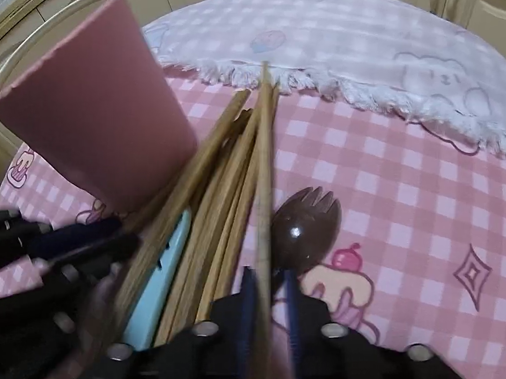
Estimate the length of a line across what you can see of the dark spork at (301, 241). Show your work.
Real span ≈ 3.2 cm
Endpoints: (271, 241), (335, 241)
Apparent span = 335 − 271 = 64 px
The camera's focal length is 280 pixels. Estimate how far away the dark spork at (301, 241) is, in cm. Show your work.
Depth = focal length × real span / apparent span = 280 × 3.2 / 64 = 14.0 cm
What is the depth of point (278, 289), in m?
0.131
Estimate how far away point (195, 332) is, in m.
0.077
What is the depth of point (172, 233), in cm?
14.2
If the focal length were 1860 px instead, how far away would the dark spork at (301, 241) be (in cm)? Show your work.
Depth = focal length × real span / apparent span = 1860 × 3.2 / 64 = 93.0 cm
